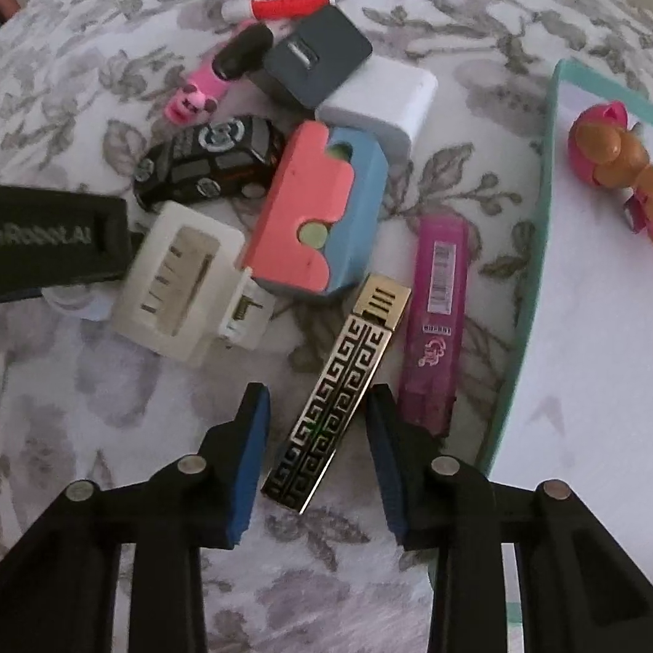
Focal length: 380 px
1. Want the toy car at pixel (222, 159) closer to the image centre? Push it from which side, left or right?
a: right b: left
b
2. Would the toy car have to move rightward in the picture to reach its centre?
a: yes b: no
a
